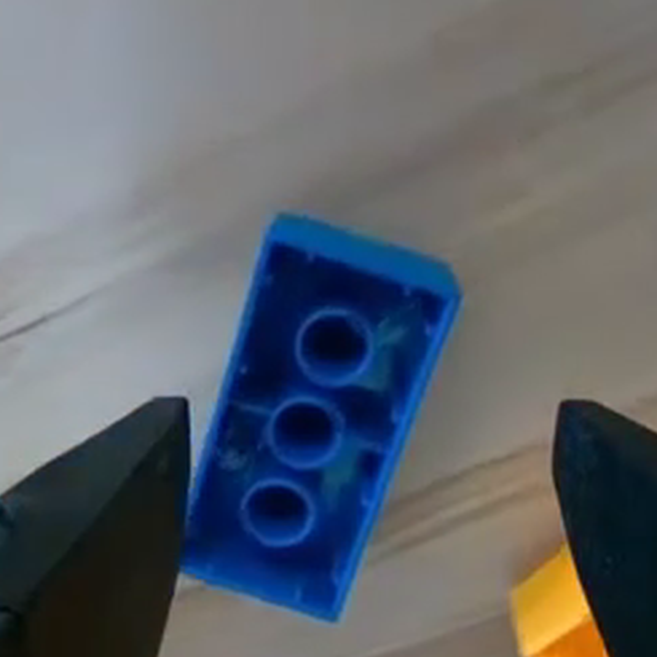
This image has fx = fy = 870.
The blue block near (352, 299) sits 15 centimetres from the camera.
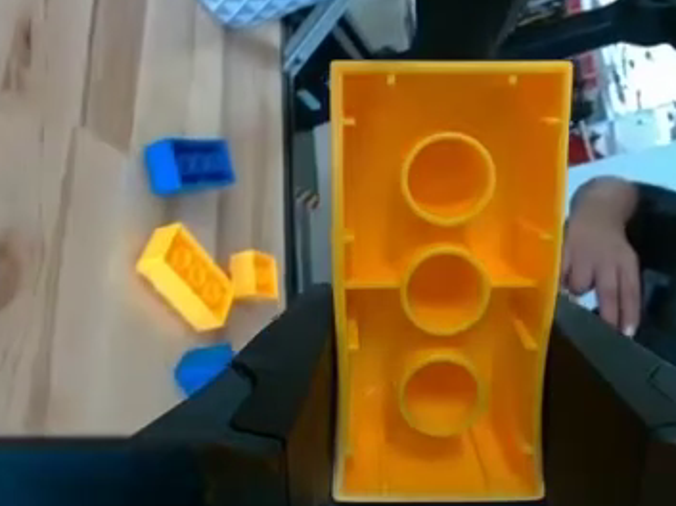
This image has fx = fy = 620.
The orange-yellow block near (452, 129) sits 9 centimetres from the camera.
